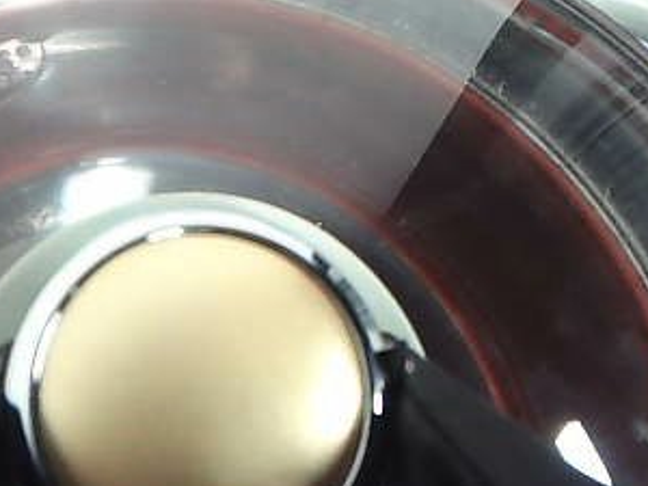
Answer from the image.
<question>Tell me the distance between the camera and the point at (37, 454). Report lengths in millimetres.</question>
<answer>110 mm</answer>
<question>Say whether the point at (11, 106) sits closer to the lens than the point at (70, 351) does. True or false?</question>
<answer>false</answer>
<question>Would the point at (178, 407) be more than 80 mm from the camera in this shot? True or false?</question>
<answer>true</answer>
